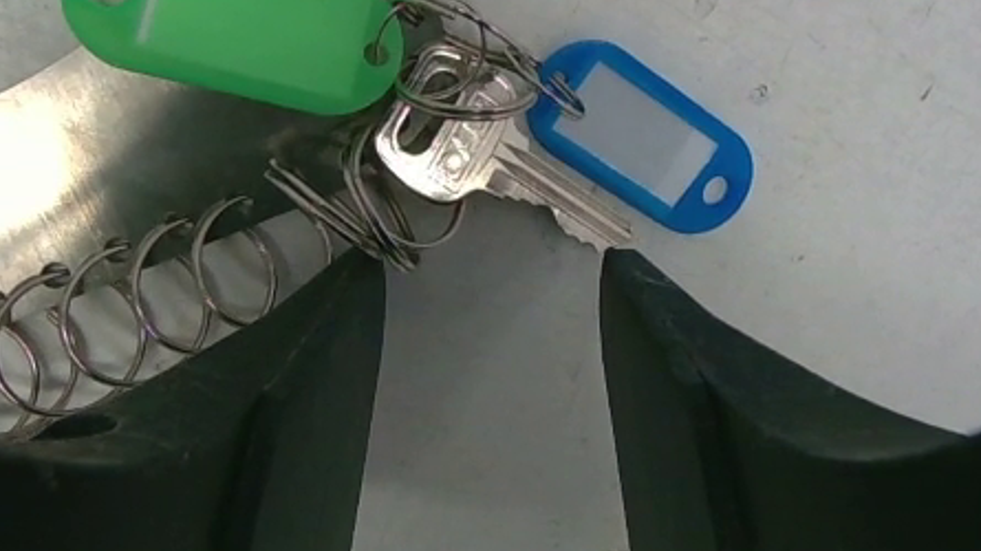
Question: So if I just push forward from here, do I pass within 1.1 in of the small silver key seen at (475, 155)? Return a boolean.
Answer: true

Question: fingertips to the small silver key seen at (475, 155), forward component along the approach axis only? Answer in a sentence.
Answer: The fingertips would draw even with the small silver key seen at (475, 155) after a forward move of 0.5 in.

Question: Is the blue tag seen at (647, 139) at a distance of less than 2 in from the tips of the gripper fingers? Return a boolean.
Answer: true

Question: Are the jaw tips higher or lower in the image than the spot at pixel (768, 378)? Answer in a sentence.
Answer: In the image, the jaw tips appear higher than the spot at pixel (768, 378).

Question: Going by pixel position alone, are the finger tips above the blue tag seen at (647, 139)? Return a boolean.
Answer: False.

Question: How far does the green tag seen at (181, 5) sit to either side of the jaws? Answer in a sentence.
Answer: Compared with the fingertips, the green tag seen at (181, 5) sits off to the side by 1.7 in to the left.

